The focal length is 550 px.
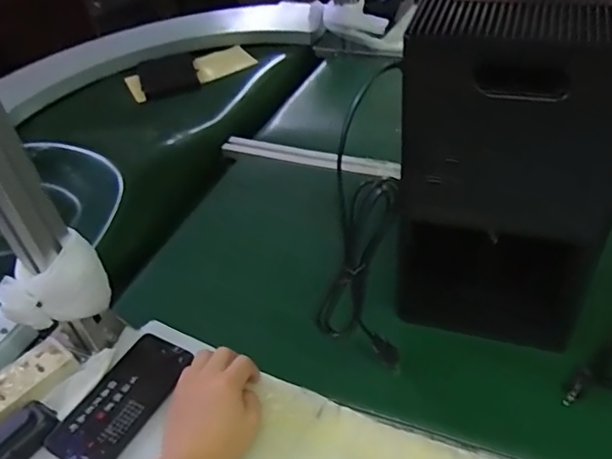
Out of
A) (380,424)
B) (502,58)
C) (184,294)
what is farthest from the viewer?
(184,294)

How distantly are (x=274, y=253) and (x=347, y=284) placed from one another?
10.46 inches

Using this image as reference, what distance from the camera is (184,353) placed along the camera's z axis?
611 mm

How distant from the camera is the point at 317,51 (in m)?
1.257

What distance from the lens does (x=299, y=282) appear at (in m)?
0.776

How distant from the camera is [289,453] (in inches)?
20.27

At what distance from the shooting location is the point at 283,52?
128.7 cm

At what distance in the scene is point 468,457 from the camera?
49.5cm

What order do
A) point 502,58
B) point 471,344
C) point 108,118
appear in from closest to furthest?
point 502,58
point 471,344
point 108,118

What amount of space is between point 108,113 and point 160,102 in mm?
106

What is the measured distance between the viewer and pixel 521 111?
431mm

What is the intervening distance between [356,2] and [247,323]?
30.92 inches

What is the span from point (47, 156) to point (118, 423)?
18.78 inches

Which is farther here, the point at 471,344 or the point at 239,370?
the point at 471,344

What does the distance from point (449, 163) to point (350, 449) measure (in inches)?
11.13

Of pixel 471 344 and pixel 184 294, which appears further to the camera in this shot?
pixel 184 294

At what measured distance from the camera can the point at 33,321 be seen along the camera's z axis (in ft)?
1.818

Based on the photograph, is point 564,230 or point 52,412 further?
point 52,412

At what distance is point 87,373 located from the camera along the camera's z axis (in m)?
0.609

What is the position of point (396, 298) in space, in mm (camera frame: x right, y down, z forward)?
(108, 82, 642)

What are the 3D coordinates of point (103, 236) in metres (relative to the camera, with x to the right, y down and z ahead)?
(-0.294, 0.011, 0.799)

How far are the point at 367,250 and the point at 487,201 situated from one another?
0.115 meters

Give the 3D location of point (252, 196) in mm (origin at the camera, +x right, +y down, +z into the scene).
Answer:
(-76, -46, 785)
